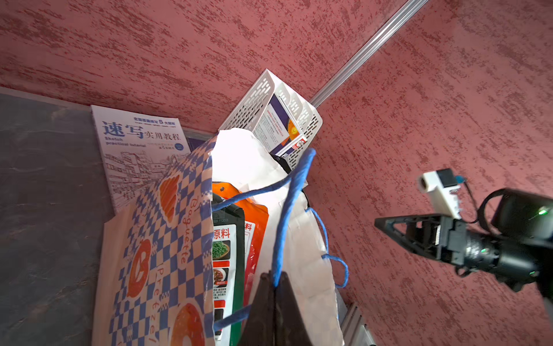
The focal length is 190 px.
- Guess how far the spot at pixel column 88, row 255 is from the lens. Reply in plain English.
- Roughly 11.8 inches.
- Checking: how far is the spot at pixel column 110, row 336 from my camera right now? Reply in plain English.
- About 9.0 inches.
- Along the camera's optical axis, how much farther is the booklet seen at column 140, row 143 than the spot at pixel column 189, row 294? Reply in plain English.
- Looks like 11.7 inches.
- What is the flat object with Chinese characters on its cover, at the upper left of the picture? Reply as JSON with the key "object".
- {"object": "book"}
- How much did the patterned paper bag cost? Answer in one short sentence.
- The photo can't tell me what the bag cost.
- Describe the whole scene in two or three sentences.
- A paper gift bag with blue cord handles stands open in the foreground, with packaged items in red, orange and black wrapping inside it. Behind it are a book with Chinese writing on its cover and a white basket holding some items, set against a reddish-pink speckled surface. Part of a black and white robotic device shows at the right.
